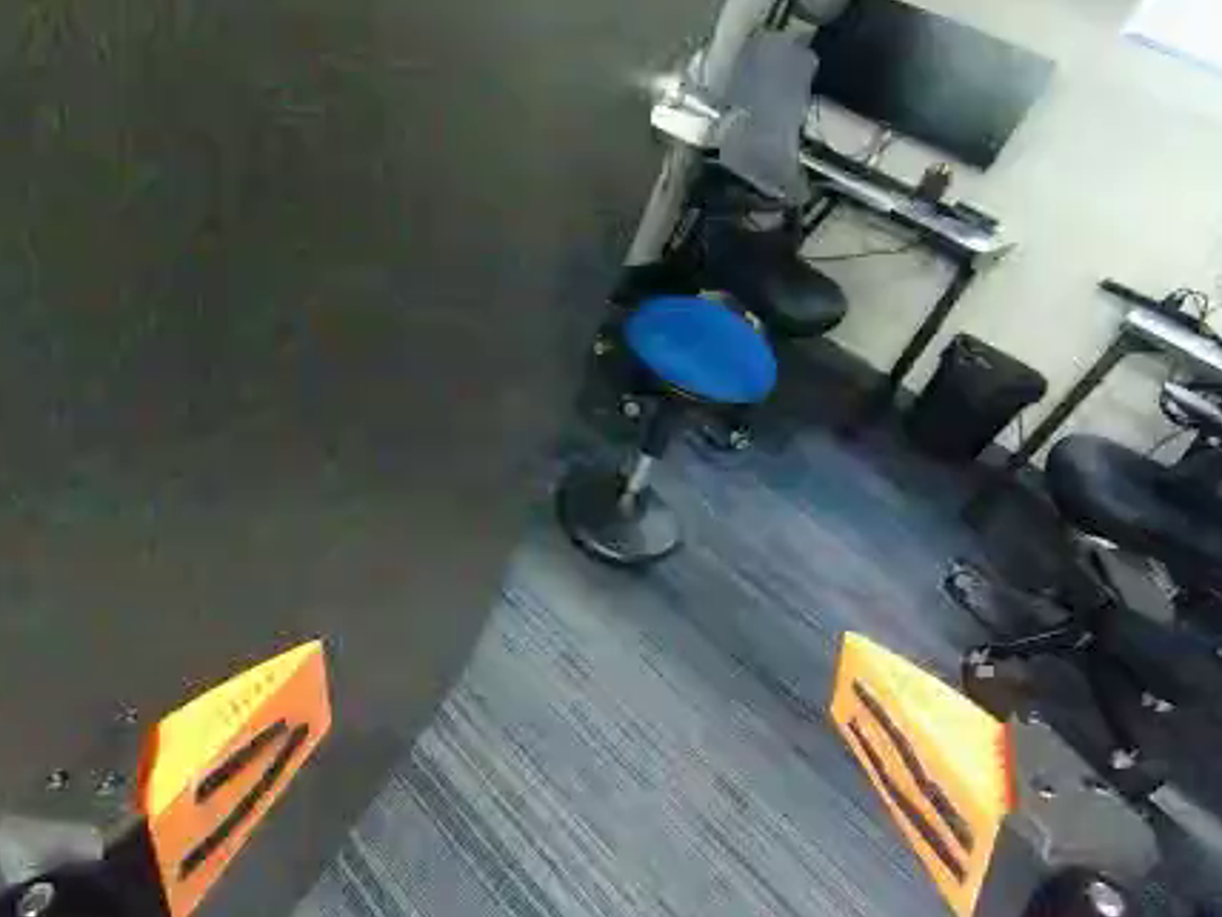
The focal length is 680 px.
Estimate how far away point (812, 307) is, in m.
1.952
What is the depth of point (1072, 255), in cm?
239.6
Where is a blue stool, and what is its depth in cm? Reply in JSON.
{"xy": [703, 355], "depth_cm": 133.2}
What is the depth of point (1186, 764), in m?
1.719
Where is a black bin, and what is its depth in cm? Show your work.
Position in the image: (983, 387)
Edges: (943, 458), (1004, 355)
Size in the image = sqrt((1004 - 943)^2 + (458 - 355)^2) = 120 px
Actual size ≈ 42.7 cm
Depth = focal length * actual size / size in the image = 680 * 42.7 / 120 = 242.0 cm
